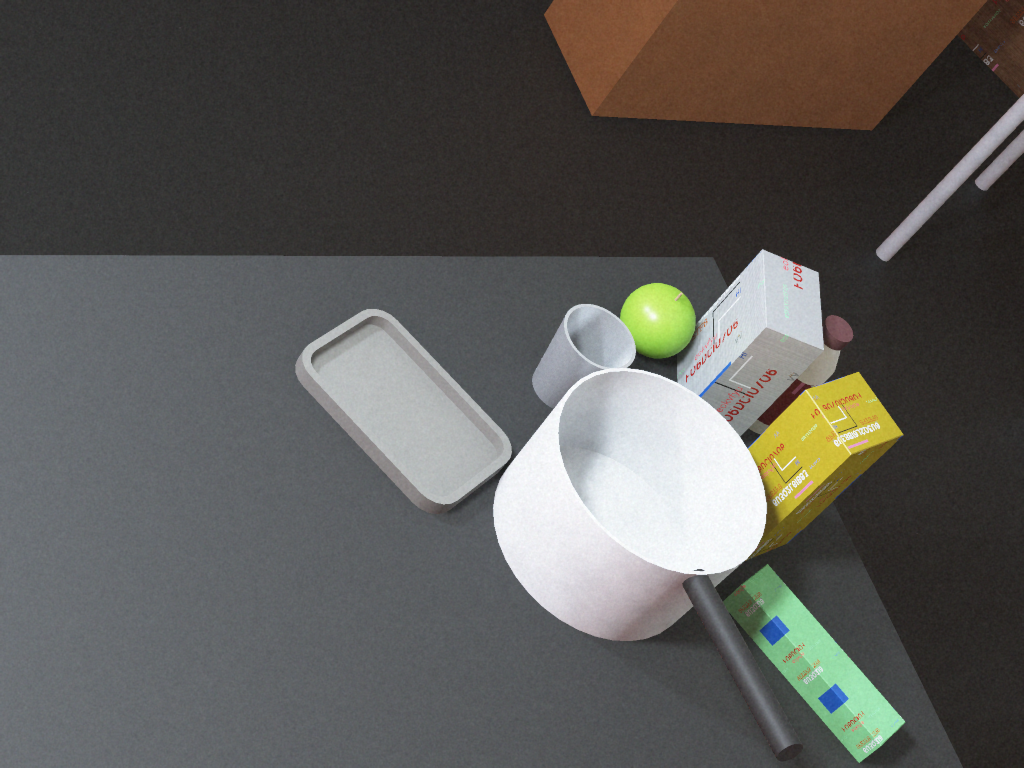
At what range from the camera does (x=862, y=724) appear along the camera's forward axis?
69.69 inches

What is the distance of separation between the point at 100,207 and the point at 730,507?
1.26 meters

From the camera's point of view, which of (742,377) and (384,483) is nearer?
(384,483)

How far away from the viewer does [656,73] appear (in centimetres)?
333.2

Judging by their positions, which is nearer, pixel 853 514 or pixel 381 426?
pixel 381 426

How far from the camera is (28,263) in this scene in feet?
5.51

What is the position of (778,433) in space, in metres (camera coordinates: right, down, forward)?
(0.227, 0.042, 1.788)

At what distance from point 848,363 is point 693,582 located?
170.9 cm

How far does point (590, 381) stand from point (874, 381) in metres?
1.65

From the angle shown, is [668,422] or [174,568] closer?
[174,568]

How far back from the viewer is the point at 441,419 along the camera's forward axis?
1.79 m

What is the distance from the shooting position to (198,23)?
10.044 ft

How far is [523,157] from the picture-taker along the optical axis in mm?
3233

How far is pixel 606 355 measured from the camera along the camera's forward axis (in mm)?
1866

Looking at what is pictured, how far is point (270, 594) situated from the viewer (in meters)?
1.60

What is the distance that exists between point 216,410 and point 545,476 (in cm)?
26.9

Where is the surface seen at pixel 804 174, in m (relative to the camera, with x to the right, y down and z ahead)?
(0.496, -0.355, 3.559)
